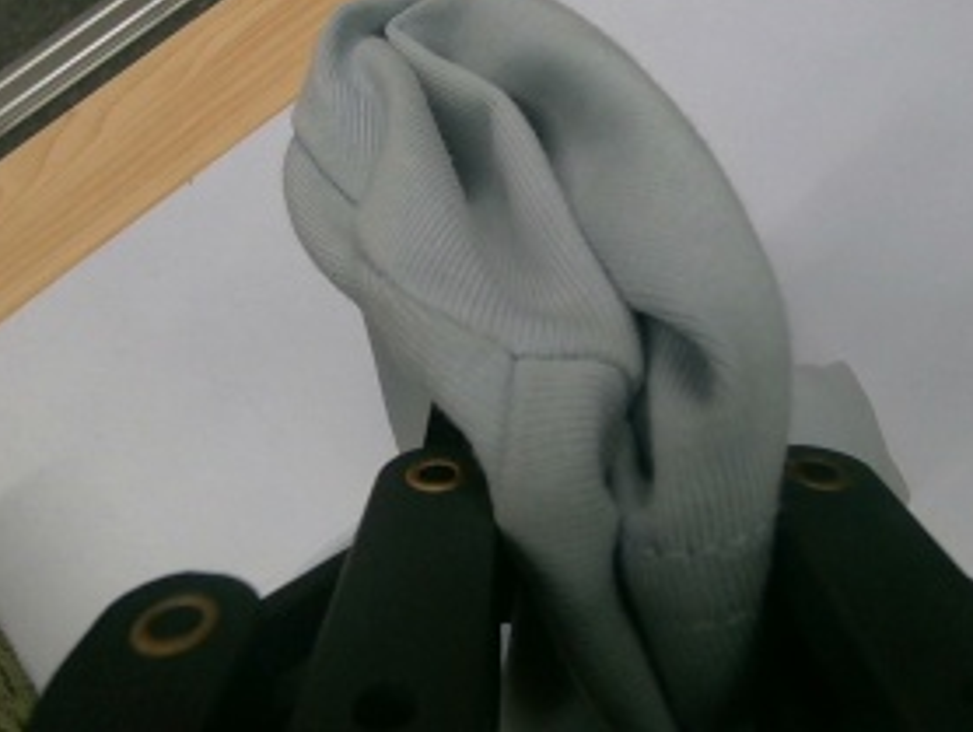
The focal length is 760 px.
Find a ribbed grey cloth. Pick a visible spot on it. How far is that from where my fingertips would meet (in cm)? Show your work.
Where the fingertips would meet: pixel (565, 362), depth ~ 11.4 cm
Ribbed grey cloth: pixel (519, 211), depth ~ 7.9 cm
Forward = object depth - fingertip depth = 7.9 - 11.4 = -3.5 cm
Right of the fingertips ~ -0.8 cm
Down from the fingertips ~ -1.8 cm
Total distance = sqrt(forward**2 + right**2 + down**2) = sqrt((-3.5)**2 + (-0.8)**2 + (-1.8)**2) = 4.0 cm
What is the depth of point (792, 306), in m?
0.357
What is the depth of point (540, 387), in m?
0.072
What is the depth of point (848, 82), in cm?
38.3
